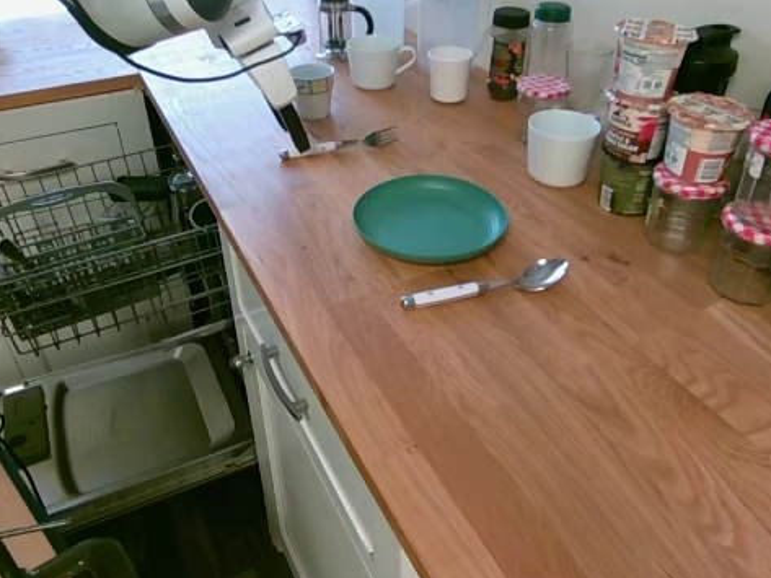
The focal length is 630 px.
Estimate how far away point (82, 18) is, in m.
0.710
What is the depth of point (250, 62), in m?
0.780
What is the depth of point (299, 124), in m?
0.881
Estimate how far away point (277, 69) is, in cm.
78.9
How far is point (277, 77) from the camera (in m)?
0.793
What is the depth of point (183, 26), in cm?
71.2
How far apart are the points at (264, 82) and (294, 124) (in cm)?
9.9
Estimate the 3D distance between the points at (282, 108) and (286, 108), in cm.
0.5
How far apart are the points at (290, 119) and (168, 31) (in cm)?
20.4
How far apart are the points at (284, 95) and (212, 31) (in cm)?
12.0
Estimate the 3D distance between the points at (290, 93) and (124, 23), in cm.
20.6
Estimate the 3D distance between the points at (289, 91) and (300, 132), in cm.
9.4
